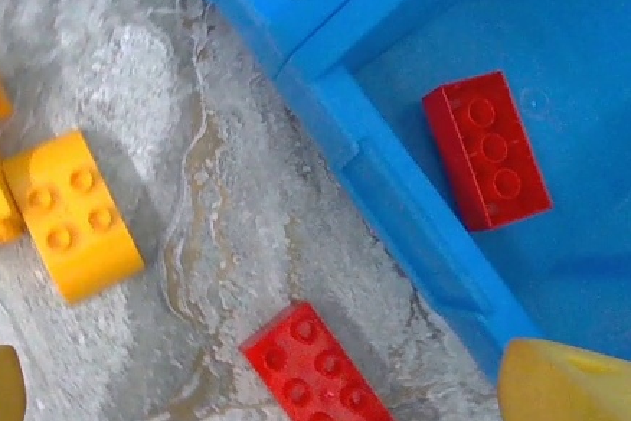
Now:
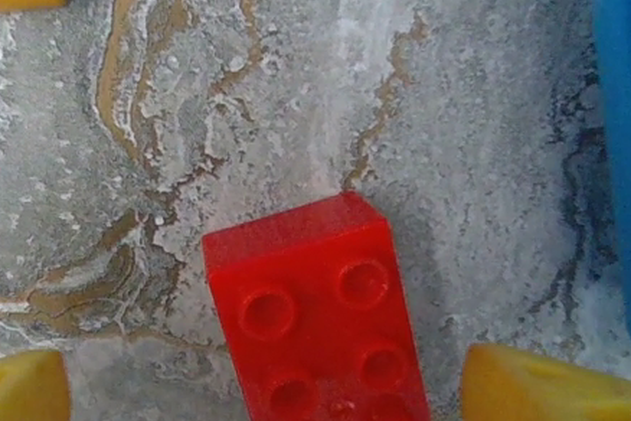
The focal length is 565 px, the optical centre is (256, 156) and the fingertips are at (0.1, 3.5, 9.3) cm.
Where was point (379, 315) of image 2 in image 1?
[322, 344]
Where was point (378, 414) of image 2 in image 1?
[345, 393]
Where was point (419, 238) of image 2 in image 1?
[336, 310]
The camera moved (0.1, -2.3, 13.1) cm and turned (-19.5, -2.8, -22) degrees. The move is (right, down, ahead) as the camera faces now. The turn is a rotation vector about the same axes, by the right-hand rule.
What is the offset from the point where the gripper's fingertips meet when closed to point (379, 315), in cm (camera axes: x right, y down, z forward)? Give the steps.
In image 1: (322, 344)
Lens distortion: small
Without the rotation = (322, 344) rotated by (19.5, 2.8, 22) degrees = (309, 165)
Parallax in y = 165 - 315 = -150 px
Pixels from centre = 165 - 156 = 9 px
Depth = (focal length * move down - pixels from centre * move ahead) / parallax = (565 * (-2.3) - 9 * 13.1) / (-150) = (-1299.5 - 117.9) / (-150) = -1417.4 / (-150) = 9.4 cm
Right of the camera = (x - centre x) * depth / focal length = (379 - 256) * 9.4 / 565 = 2.0 cm
Down from the camera = (y - centre y) * depth / focal length = (315 - 156) * 9.4 / 565 = 2.6 cm
Offset = (right, down, depth) - fingertips = (2.0, 2.6, 9.4) - (0.1, 3.5, 9.3) = (1.9, -0.9, 0.1) cm
If I closed now, would that point be between the fingertips? yes
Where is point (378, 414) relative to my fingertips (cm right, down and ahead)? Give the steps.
In image 1: (345, 393)
Lens distortion: small
Without the rotation = (345, 393) rotated by (19.5, 2.8, 22) degrees = (311, 212)
Parallax in y = 212 - 414 = -202 px
Pixels from centre = 212 - 156 = 56 px
Depth = (focal length * move down - pixels from centre * move ahead) / parallax = (565 * (-2.3) - 56 * 13.1) / (-202) = (-1299.5 - 733.6) / (-202) = -2033.1 / (-202) = 10.1 cm
Right of the camera = (x - centre x) * depth / focal length = (378 - 256) * 10.1 / 565 = 2.2 cm
Down from the camera = (y - centre y) * depth / focal length = (414 - 156) * 10.1 / 565 = 4.6 cm
Offset = (right, down, depth) - fingertips = (2.2, 4.6, 10.1) - (0.1, 3.5, 9.3) = (2.1, 1.1, 0.8) cm
If I closed now, would that point be between the fingertips? maybe
